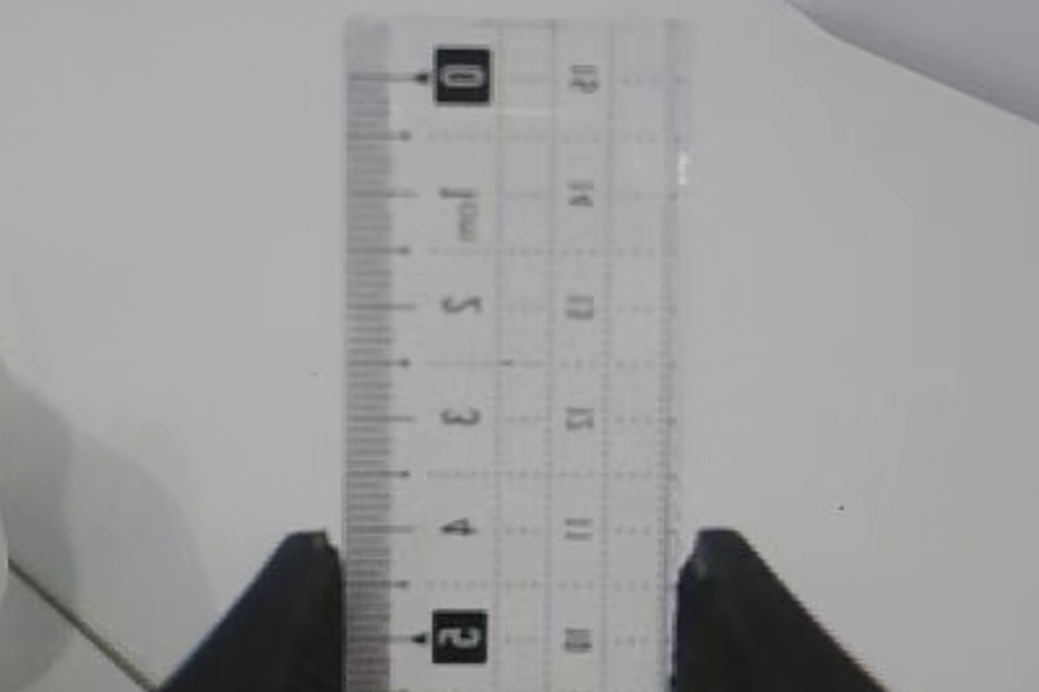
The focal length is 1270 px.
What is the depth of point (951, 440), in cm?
44.1
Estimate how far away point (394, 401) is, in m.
0.122
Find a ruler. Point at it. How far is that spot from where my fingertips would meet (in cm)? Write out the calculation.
Where the fingertips would meet: at (504, 569), depth ≈ 12.1 cm
Ruler: at (511, 248), depth ≈ 12.1 cm
Forward = object depth - fingertip depth = 12.1 - 12.1 = 0.0 cm
Right of the fingertips ≈ 0.1 cm
Down from the fingertips ≈ -3.1 cm
Distance = sqrt(forward^2 + right^2 + down^2) = sqrt(0.0^2 + 0.1^2 + (-3.1)^2) = 3.1 cm
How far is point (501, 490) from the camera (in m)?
0.123
